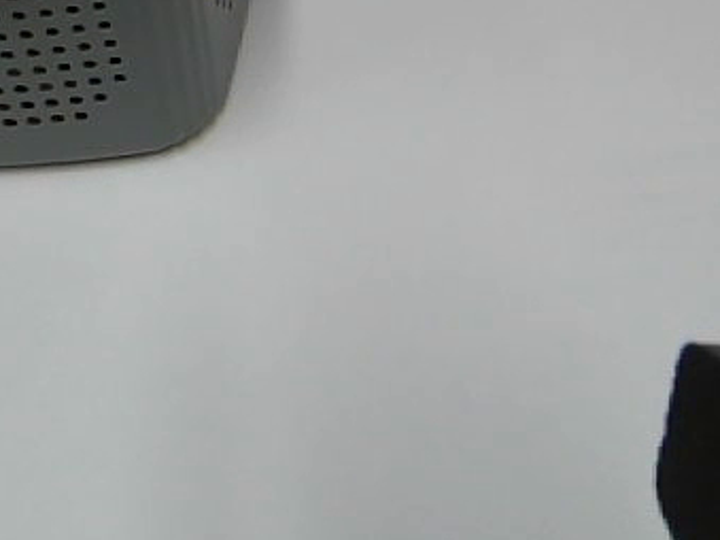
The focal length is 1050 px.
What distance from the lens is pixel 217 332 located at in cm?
40.8

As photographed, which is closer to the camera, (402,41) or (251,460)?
(251,460)

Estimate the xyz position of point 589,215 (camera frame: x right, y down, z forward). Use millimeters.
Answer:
(92, -23, 435)

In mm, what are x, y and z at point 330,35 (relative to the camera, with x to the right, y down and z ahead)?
(-14, -112, 496)

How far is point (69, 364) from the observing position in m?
0.401

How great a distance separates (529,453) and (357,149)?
5.87 inches

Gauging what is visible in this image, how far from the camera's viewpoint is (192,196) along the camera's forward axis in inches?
17.49

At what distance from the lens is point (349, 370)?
398 millimetres

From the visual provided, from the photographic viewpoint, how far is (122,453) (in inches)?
15.00

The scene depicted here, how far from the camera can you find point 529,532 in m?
0.365

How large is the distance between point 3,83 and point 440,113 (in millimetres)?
190

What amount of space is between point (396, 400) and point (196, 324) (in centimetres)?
8.2

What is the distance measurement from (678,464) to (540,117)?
353 millimetres

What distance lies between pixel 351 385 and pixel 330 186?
0.093 metres

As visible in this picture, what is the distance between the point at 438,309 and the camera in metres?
0.412

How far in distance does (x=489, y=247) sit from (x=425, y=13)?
0.138 m

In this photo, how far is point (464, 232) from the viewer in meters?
0.432

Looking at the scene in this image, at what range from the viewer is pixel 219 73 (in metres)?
0.442

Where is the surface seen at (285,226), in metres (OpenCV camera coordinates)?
(-0.031, -0.018, 0.435)
